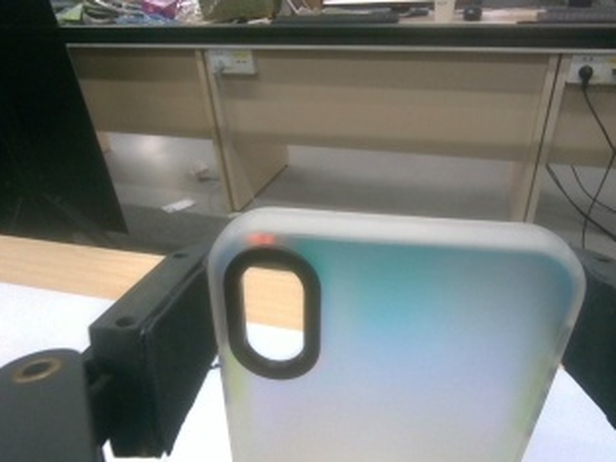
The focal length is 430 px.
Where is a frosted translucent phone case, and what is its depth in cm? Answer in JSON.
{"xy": [449, 299], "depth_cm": 7.7}
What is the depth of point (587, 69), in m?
1.251
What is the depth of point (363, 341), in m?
0.081
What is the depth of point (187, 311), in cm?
8.1
